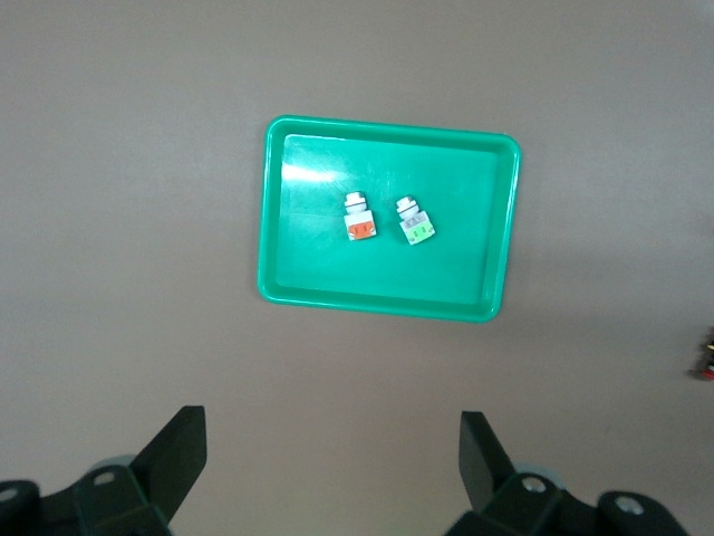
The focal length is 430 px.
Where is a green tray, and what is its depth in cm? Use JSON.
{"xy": [460, 173], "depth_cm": 59.1}
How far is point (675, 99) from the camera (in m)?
0.570
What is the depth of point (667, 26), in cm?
55.6
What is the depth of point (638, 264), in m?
0.605
